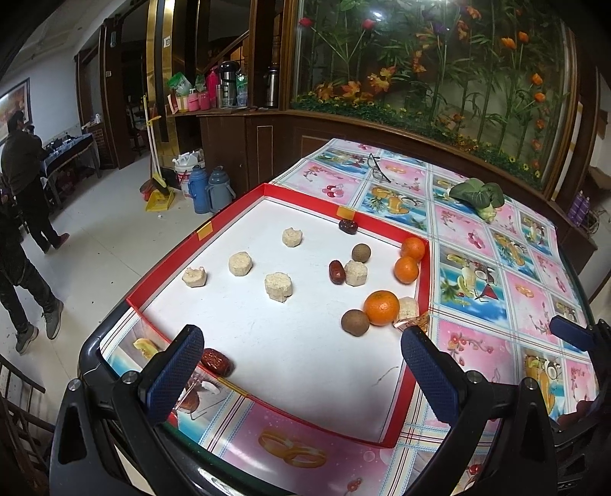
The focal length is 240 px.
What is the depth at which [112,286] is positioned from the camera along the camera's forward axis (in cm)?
106.4

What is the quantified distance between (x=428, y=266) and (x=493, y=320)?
0.396 ft

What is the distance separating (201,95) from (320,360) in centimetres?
178.7

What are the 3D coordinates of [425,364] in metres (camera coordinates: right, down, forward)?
(0.049, 0.042, 0.078)

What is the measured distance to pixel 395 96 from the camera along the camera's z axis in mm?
972

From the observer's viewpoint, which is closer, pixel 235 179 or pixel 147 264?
pixel 147 264

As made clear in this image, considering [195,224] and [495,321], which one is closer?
[495,321]

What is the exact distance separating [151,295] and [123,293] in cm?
122.2

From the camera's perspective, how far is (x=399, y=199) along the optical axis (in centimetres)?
40.5

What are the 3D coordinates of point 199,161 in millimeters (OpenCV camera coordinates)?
(-761, -716, 1509)

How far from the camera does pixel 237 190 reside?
152.8 cm

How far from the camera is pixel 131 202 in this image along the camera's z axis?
1.703m

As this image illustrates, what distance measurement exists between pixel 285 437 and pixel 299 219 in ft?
0.847

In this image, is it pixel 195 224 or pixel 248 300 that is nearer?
pixel 248 300

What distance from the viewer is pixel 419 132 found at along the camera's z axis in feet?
3.367

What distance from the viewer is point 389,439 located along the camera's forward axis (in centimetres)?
11.9

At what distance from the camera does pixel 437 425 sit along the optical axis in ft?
0.448

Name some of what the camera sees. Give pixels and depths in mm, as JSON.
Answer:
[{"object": "leafy green vegetable", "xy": [477, 194], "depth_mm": 391}, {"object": "red-rimmed tray", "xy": [237, 213], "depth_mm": 298}]
